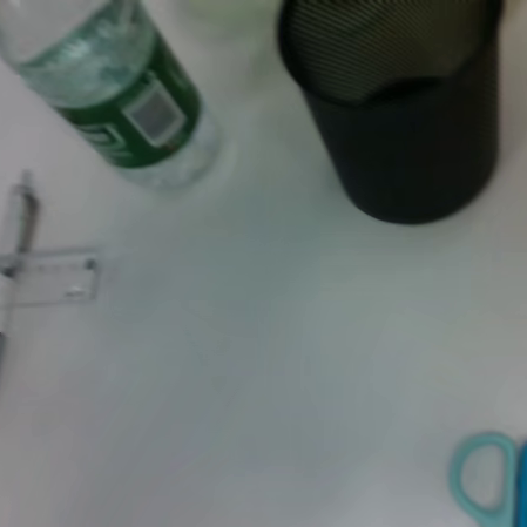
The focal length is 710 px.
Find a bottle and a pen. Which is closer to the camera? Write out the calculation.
Bottle: at (94, 58), depth ≈ 28.6 cm
Pen: at (21, 216), depth ≈ 38.3 cm
Depths: 28.6 < 38.3
Answer: bottle
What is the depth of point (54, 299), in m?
0.369
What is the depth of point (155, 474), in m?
0.322
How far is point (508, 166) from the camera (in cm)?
33.5
